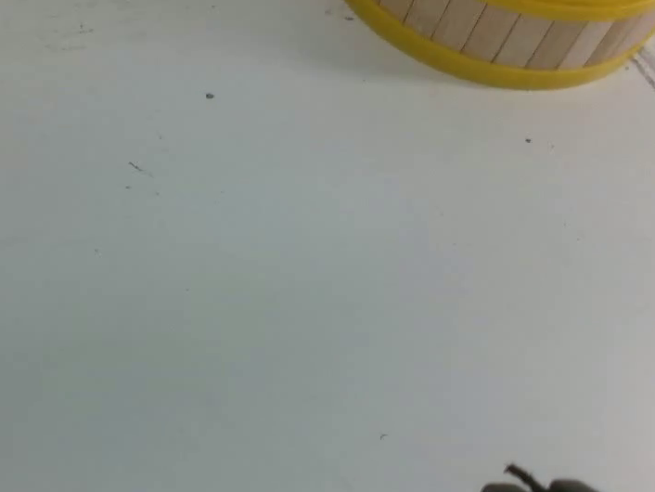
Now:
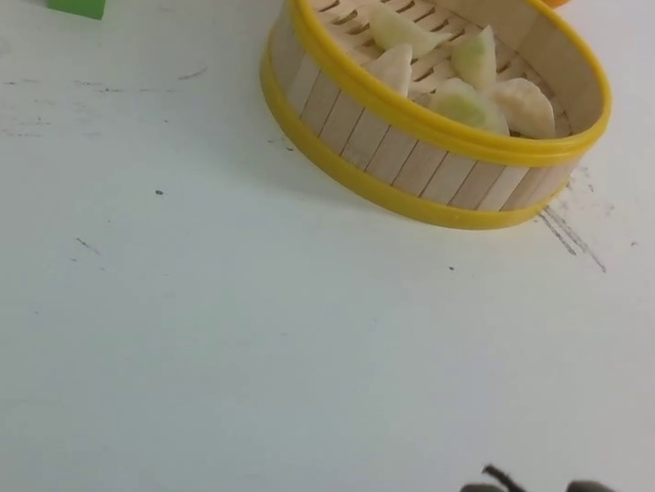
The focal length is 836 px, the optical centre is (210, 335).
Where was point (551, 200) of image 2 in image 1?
[647, 41]
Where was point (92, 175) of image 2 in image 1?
[141, 85]
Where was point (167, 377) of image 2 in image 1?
[227, 302]
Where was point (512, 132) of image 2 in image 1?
out of view
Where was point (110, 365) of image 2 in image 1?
[172, 296]
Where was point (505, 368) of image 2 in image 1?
[581, 251]
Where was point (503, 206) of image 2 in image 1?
[587, 61]
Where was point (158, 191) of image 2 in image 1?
[208, 94]
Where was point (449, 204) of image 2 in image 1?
[526, 67]
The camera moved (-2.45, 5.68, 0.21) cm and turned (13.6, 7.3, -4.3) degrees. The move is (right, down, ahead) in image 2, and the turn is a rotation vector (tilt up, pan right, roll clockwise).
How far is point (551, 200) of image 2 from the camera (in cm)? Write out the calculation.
Same point in image 1: (647, 41)
Lens distortion: small
Corrected for the turn = (647, 41) rotated by (-13.6, -7.3, 4.3) degrees = (514, 286)
Disparity in y = 286 - 200 = 86 px
Pixels from centre = 286 - 335 = -49 px
Depth = (focal length * move down - pixels from centre * move ahead) / disparity = (836 * 5.68 - (-49) * 0.21) / 86 = (4748.48 - (-10.29)) / 86 = 4758.77 / 86 = 55.3 cm
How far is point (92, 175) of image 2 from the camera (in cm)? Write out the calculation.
Same point in image 1: (141, 85)
Lens distortion: small
Corrected for the turn = (141, 85) rotated by (-13.6, -7.3, 4.3) degrees = (48, 280)
Disparity in y = 280 - 175 = 105 px
Pixels from centre = 280 - 335 = -55 px
Depth = (focal length * move down - pixels from centre * move ahead) / disparity = (836 * 5.68 - (-55) * 0.21) / 105 = (4748.48 - (-11.55)) / 105 = 4760.03 / 105 = 45.3 cm
